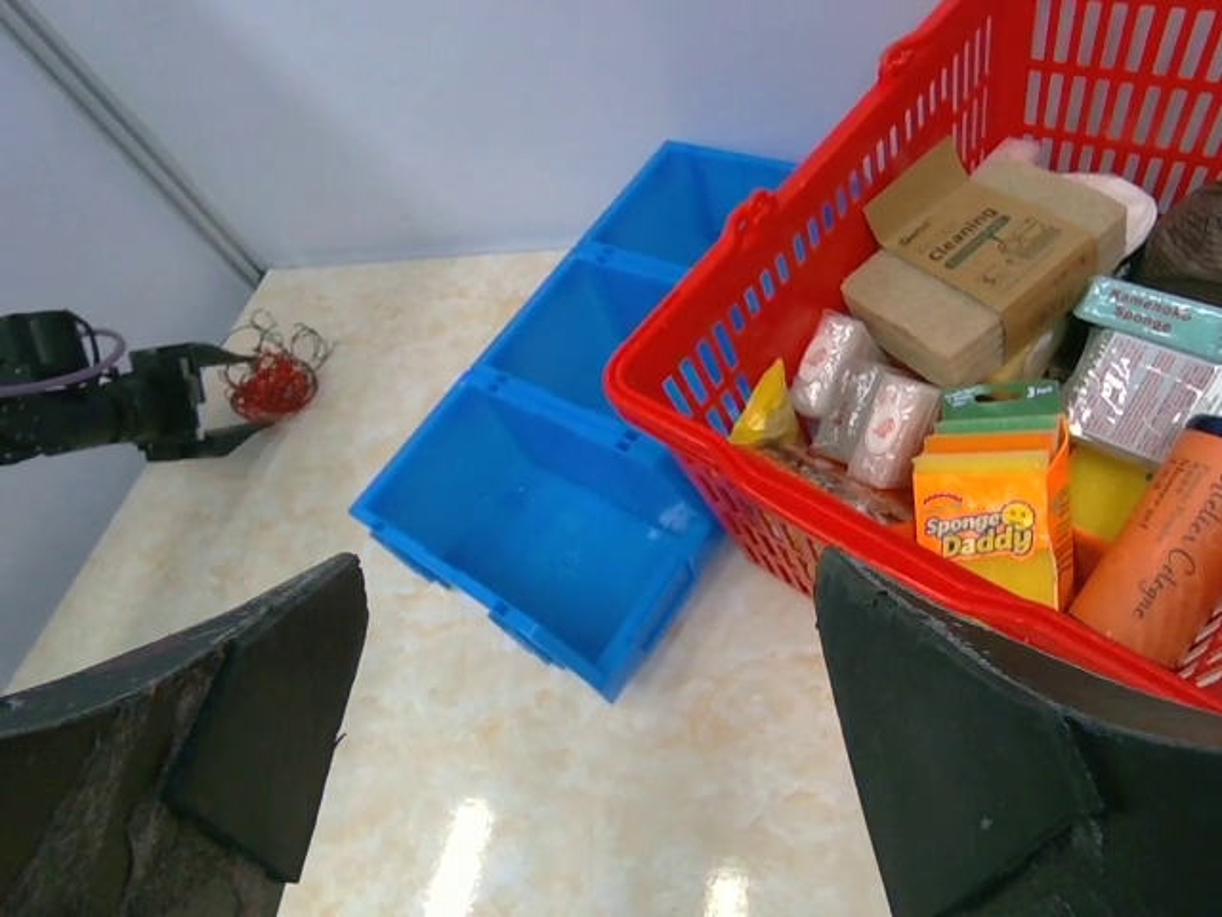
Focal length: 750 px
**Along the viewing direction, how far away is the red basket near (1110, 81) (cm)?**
51.5 cm.

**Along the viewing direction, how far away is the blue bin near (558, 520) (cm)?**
65.0 cm.

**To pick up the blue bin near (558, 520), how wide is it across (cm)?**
My estimate is 14.9 cm.

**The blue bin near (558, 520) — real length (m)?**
It's about 0.248 m long.

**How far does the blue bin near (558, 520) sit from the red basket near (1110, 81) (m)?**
About 0.522 m apart.

